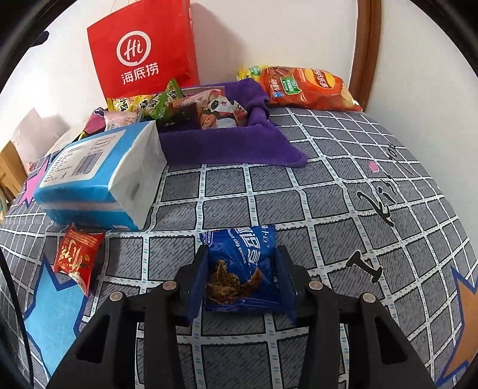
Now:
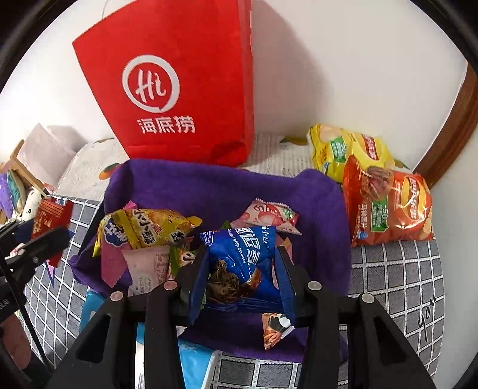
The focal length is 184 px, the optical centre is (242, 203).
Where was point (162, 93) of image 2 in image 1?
[140, 51]
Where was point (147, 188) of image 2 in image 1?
hidden
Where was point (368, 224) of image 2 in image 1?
[281, 89]
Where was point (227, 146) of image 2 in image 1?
[178, 79]
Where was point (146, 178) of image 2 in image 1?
hidden
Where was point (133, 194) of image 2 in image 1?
hidden
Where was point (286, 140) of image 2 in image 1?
hidden
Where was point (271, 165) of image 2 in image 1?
hidden
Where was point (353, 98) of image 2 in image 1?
[266, 48]
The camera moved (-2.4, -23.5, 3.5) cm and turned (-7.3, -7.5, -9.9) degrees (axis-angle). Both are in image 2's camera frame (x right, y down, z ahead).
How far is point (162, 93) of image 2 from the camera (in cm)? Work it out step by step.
In image 1: (140, 51)
Lens distortion: too large to triangulate
Depth ~ 17.5 cm
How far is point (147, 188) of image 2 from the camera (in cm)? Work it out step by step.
In image 1: hidden, so can't triangulate
Depth ~ 26.4 cm
